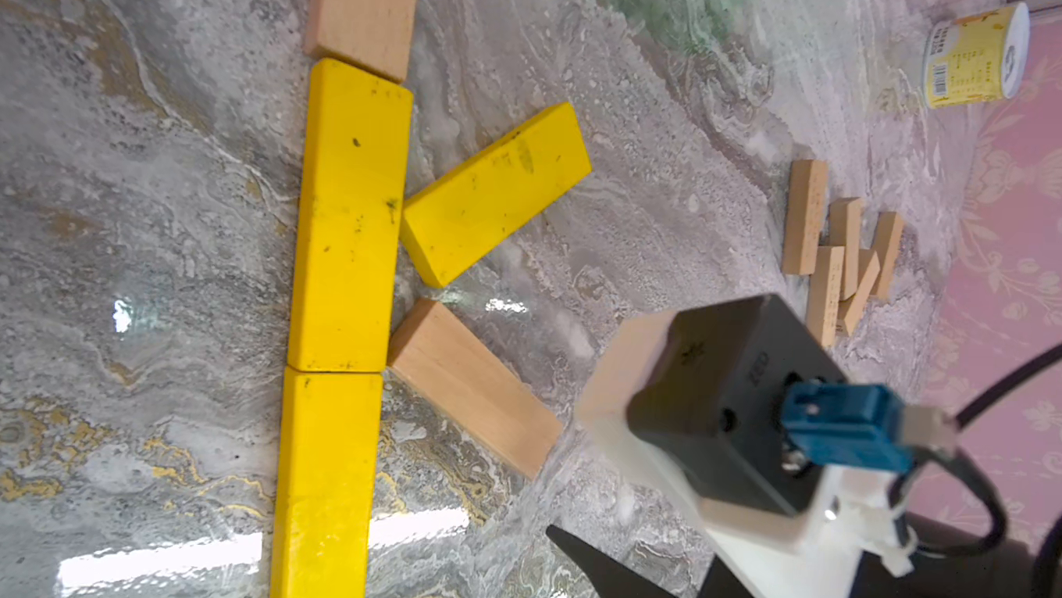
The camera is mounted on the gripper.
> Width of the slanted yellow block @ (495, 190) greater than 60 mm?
No.
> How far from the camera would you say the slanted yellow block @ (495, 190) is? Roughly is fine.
That's 20 cm.
